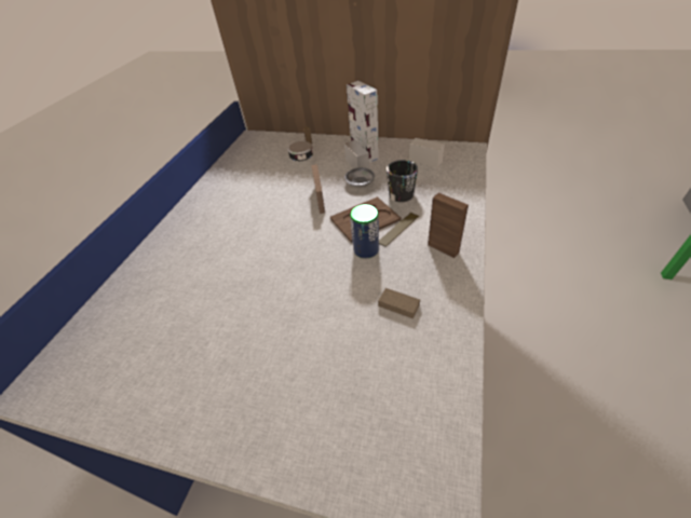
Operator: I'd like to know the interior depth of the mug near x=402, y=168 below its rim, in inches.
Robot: 3.5
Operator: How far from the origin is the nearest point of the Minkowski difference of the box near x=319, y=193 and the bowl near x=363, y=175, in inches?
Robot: 3.0
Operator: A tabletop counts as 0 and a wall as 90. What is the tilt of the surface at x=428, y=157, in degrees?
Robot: 90
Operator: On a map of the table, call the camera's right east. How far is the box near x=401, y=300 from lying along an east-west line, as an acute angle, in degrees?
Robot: 28
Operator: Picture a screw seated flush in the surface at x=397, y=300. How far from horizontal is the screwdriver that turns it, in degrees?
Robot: 89
